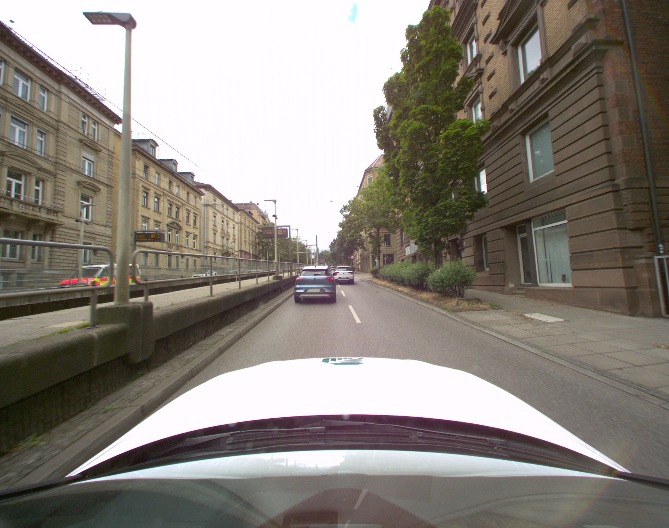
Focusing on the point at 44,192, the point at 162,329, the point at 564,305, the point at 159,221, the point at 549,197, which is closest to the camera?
the point at 162,329

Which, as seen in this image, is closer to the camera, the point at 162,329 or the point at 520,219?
the point at 162,329

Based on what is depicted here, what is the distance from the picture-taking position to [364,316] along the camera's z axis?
25.0 feet

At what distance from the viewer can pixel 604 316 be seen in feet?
19.9

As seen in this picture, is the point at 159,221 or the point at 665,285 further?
the point at 159,221

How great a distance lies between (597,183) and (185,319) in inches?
410

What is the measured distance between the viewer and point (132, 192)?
340 cm

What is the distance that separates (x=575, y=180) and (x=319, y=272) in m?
8.62

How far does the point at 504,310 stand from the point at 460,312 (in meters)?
1.35

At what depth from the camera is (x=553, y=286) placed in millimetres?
8437

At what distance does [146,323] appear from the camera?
3.27m

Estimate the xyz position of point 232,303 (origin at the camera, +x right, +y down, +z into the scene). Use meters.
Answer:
(-2.62, 0.99, 6.14)

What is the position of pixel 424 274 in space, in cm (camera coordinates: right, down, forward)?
(380, 53, 1109)

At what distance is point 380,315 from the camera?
7.77 m

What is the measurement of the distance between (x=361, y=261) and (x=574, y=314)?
160 ft

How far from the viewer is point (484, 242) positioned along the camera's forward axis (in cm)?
1233

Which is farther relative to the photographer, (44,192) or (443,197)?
(44,192)

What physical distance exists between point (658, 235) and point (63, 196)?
3353 cm

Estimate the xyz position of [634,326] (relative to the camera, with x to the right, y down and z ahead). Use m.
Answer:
(6.10, 1.30, 5.17)

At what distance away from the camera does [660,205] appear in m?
6.28

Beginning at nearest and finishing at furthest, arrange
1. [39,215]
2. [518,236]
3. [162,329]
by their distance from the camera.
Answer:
[162,329] < [518,236] < [39,215]

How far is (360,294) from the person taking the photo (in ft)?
43.8

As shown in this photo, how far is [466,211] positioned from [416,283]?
11.9 feet
